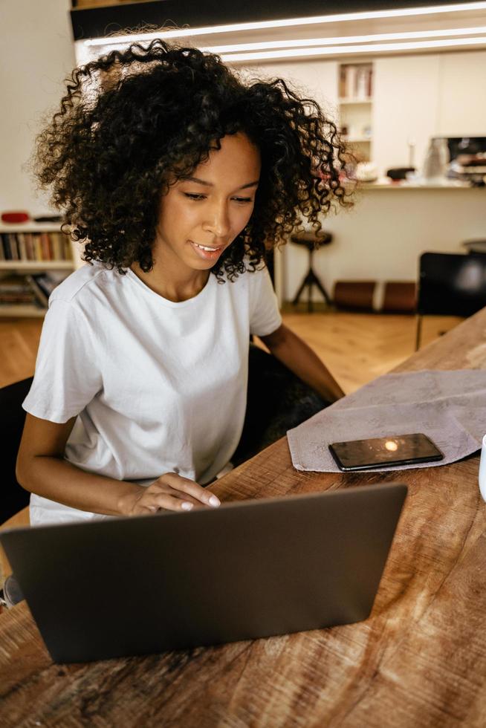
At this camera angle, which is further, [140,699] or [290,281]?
[290,281]

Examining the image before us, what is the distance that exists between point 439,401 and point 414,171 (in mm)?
4543

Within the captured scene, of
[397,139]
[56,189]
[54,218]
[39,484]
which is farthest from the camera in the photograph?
[397,139]

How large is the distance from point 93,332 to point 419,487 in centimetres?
61

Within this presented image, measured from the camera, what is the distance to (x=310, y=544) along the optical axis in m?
0.55

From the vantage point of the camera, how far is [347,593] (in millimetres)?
612

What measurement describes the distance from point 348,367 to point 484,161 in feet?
7.41

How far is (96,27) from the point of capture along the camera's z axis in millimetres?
3650

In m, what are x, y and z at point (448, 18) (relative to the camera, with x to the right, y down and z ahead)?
(1.12, -1.89, 3.21)

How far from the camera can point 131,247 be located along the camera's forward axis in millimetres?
1112

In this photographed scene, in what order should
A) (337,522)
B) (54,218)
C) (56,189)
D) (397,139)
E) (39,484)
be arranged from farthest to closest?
(397,139) → (54,218) → (56,189) → (39,484) → (337,522)

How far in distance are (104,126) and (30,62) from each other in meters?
3.87

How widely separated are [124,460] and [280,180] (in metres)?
0.66

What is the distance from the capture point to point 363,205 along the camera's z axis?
4.91 meters

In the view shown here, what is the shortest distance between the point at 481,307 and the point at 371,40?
6.69 ft

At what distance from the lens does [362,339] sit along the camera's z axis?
4.25 m

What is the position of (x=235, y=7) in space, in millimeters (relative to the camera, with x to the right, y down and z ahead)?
(-39, -1981, 3262)

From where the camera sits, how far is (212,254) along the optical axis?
42.9 inches

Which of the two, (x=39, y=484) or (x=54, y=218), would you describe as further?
(x=54, y=218)

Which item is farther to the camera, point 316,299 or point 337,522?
point 316,299

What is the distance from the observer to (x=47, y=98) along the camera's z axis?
14.2 feet

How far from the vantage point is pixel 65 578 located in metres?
0.53

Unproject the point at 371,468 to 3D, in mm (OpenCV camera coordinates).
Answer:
(205, 166, 937)
